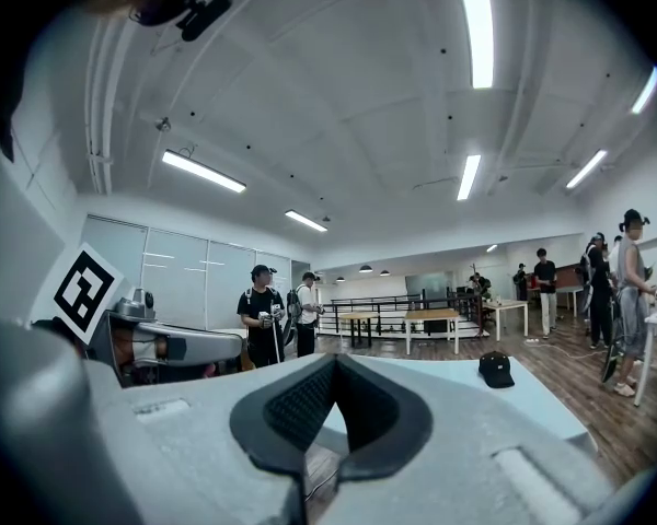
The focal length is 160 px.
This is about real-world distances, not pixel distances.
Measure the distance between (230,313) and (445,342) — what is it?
14.695 feet

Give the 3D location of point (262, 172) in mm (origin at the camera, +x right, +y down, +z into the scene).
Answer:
(-1289, -1755, 2893)

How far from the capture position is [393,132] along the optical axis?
2161 millimetres

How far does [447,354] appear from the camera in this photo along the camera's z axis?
2.27 metres

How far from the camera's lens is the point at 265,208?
3961 mm

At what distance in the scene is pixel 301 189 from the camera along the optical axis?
11.727 feet

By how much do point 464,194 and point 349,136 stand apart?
215.5cm

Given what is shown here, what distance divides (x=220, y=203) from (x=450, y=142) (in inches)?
174.69

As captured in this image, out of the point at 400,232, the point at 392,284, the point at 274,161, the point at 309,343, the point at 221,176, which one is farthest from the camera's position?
the point at 392,284

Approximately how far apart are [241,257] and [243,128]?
237.6cm

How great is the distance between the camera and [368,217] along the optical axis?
4.66m

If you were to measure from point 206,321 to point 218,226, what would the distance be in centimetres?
178.9

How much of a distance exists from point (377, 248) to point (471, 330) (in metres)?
3.22

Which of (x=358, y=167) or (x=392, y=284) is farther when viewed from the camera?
(x=392, y=284)

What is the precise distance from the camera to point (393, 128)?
2080mm

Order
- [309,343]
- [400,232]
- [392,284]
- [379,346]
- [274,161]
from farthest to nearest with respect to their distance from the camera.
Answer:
[392,284]
[400,232]
[379,346]
[274,161]
[309,343]

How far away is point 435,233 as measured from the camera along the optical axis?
3.63 m

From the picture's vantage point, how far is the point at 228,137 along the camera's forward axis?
207.0 cm

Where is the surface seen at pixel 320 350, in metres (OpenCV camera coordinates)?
(-0.200, 1.996, 3.447)

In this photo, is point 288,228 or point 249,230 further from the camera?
point 288,228

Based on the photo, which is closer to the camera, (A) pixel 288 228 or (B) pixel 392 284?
(A) pixel 288 228

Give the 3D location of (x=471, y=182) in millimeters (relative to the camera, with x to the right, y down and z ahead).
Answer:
(2139, -1256, 1875)

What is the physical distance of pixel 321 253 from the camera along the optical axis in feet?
17.46
